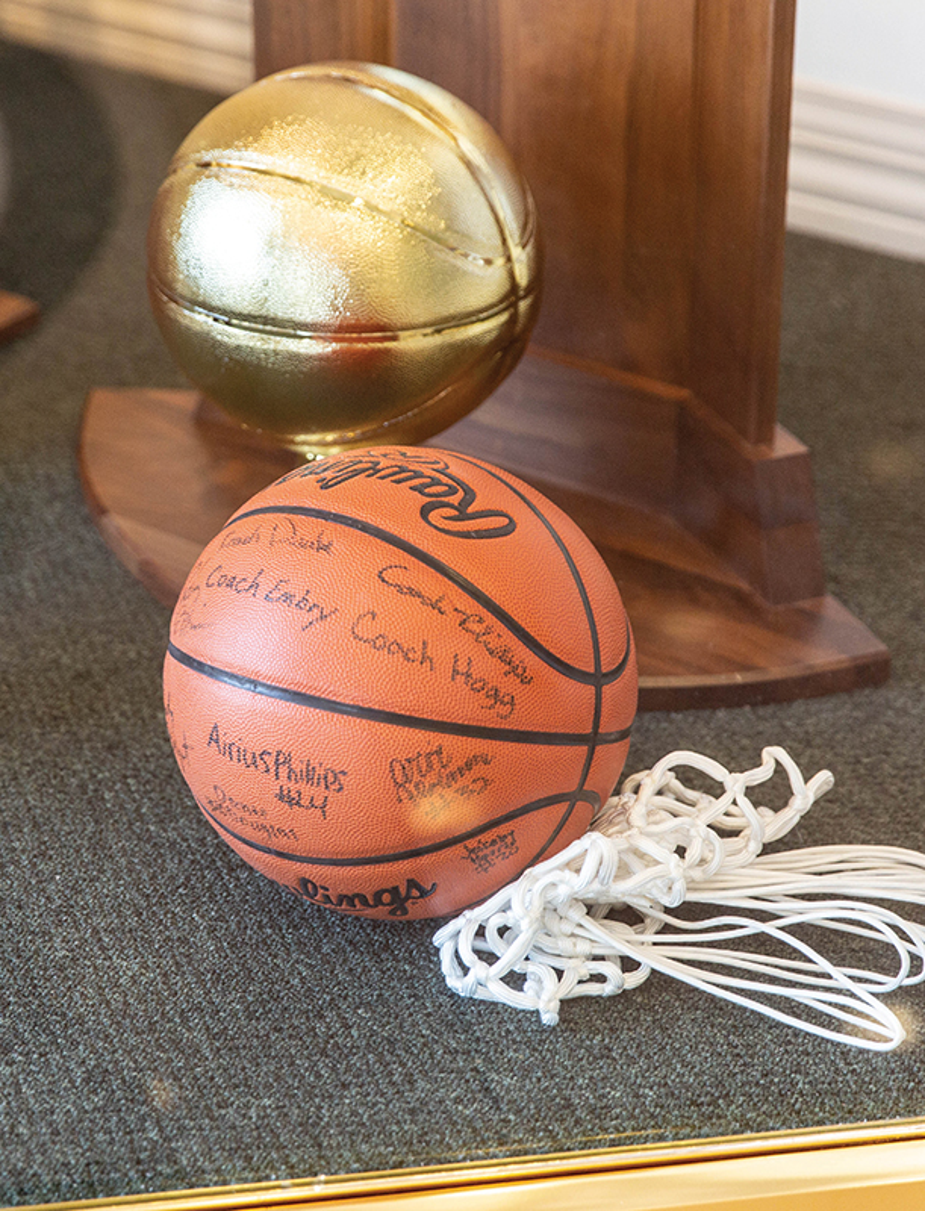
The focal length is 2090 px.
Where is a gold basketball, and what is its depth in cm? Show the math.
Location: (345, 258)
Edges: (158, 197), (533, 318)
Apparent size = sqrt((533 - 158)**2 + (318 - 197)**2) = 394 px
Physical size ~ 23.7 cm
Depth = focal length * physical size / apparent size = 2090 * 23.7 / 394 = 125.7 cm
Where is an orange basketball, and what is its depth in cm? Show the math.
Location: (400, 683)
Edges: (191, 787), (609, 574)
Apparent size = sqrt((609 - 191)**2 + (787 - 574)**2) = 469 px
Physical size ~ 22.8 cm
Depth = focal length * physical size / apparent size = 2090 * 22.8 / 469 = 101.6 cm
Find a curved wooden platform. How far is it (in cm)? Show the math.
Location: (650, 553)
Edges: (80, 444), (886, 656)
Apparent size = sqrt((886 - 80)**2 + (656 - 444)**2) = 833 px
Physical size ~ 55.4 cm
Depth = focal length * physical size / apparent size = 2090 * 55.4 / 833 = 139.0 cm
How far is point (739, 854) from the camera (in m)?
1.099
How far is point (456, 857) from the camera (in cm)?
101.3
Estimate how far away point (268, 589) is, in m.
1.012
